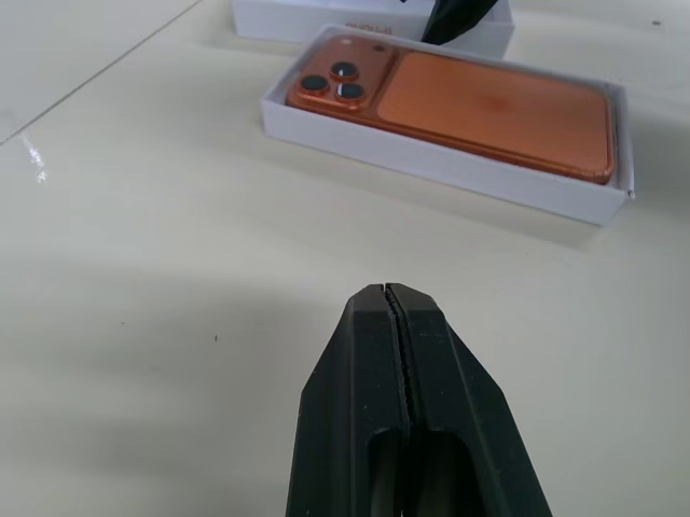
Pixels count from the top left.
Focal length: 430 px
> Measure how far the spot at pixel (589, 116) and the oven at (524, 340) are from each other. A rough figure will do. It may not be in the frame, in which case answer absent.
absent
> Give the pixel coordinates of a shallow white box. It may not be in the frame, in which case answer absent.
(431, 163)
